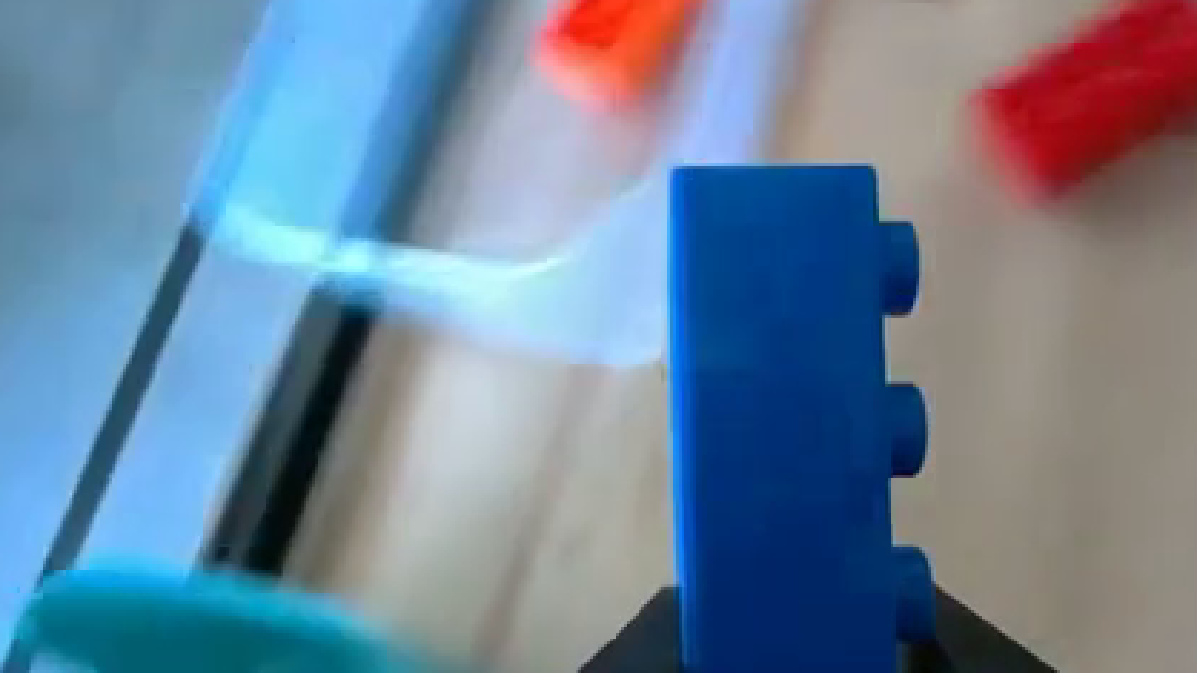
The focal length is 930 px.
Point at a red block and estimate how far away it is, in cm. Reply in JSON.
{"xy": [1144, 67], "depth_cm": 24.7}
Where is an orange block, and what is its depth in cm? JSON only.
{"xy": [622, 18], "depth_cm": 31.1}
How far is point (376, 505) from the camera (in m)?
0.32
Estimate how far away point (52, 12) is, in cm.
196.1
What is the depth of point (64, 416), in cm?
162.1
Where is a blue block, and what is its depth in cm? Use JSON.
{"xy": [794, 270], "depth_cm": 8.7}
